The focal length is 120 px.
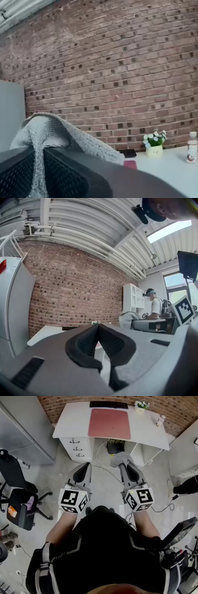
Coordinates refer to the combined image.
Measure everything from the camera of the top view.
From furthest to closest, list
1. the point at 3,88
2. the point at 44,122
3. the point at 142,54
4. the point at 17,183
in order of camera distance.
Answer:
the point at 142,54 > the point at 3,88 > the point at 44,122 > the point at 17,183

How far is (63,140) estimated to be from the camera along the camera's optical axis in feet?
0.335

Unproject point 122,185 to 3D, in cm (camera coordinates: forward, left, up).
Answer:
(6.3, -1.6, -4.5)

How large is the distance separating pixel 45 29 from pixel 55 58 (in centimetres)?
44.9

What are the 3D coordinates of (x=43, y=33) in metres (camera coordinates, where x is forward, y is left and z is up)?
(1.219, 0.606, 0.795)

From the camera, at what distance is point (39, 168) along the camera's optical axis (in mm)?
95

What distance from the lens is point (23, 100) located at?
1.135 metres

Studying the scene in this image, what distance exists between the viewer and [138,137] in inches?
43.14

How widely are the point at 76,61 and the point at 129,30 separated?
1.955 ft

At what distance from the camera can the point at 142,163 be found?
854mm

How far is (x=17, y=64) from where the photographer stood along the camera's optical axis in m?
1.253

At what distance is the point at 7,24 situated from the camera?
4.149 feet

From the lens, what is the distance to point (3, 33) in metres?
1.311

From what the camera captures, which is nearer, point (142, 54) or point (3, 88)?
point (3, 88)

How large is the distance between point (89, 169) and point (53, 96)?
3.962ft

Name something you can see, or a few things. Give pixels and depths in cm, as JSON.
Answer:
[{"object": "cloth", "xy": [42, 133], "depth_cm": 9.9}]

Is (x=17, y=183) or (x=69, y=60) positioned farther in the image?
(x=69, y=60)

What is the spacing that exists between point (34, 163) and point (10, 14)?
5.907 ft
